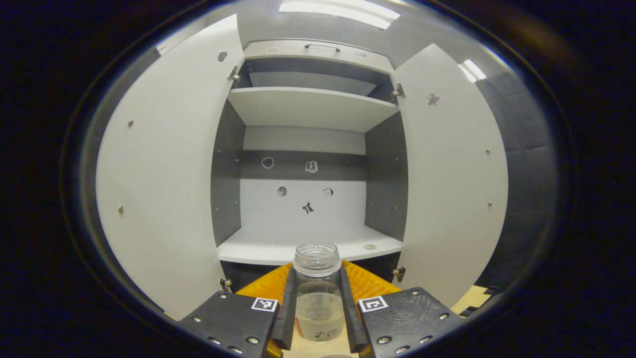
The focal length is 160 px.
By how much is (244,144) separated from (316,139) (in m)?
0.283

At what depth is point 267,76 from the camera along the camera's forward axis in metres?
0.449

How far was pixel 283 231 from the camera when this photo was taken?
0.558 metres

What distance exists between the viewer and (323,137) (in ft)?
2.017

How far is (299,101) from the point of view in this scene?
405 mm

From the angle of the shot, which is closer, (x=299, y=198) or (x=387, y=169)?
(x=387, y=169)

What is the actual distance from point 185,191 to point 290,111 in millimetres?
409

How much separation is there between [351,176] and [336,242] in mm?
312

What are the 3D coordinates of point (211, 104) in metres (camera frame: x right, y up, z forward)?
(-0.218, 0.180, 0.238)

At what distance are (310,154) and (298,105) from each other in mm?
226

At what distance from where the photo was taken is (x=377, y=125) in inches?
21.38

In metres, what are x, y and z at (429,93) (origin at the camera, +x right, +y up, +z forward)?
(0.276, 0.244, 0.257)

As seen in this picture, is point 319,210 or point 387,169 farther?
point 319,210

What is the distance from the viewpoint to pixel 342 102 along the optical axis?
1.336ft

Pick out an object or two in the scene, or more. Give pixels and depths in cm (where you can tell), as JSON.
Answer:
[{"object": "cabinet", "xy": [308, 149], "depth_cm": 60.0}, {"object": "bottle", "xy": [318, 293]}]

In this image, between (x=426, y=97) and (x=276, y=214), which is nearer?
(x=426, y=97)

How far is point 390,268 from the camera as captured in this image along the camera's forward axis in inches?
15.44

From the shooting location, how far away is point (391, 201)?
0.467 meters
